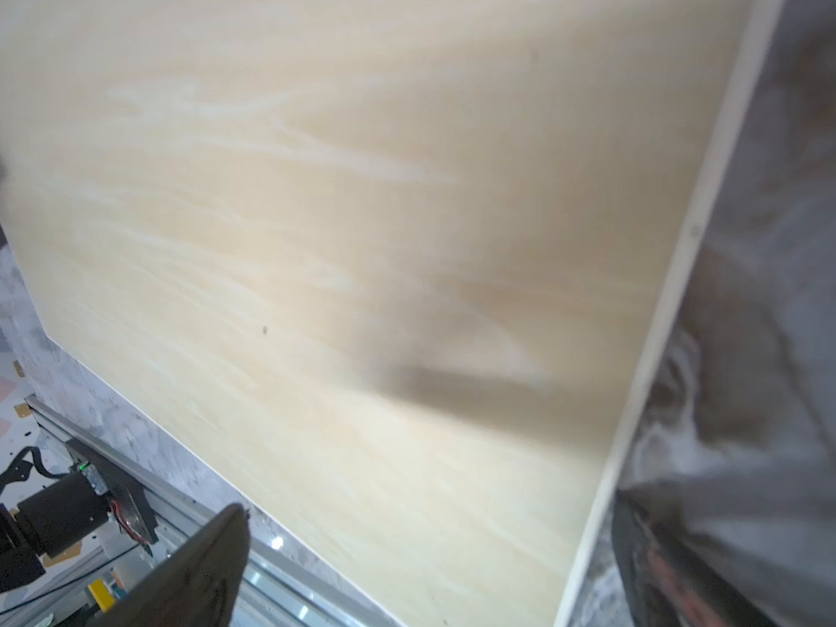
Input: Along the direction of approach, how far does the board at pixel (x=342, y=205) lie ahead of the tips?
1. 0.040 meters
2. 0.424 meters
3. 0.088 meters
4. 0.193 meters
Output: 1.
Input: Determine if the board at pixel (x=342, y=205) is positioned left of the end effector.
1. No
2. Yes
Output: 2.
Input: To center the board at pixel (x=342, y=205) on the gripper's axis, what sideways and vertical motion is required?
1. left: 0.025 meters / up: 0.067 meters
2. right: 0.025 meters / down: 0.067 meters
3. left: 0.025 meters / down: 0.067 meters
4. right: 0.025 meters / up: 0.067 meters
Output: 1.
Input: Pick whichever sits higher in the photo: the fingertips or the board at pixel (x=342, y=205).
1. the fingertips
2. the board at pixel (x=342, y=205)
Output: 2.
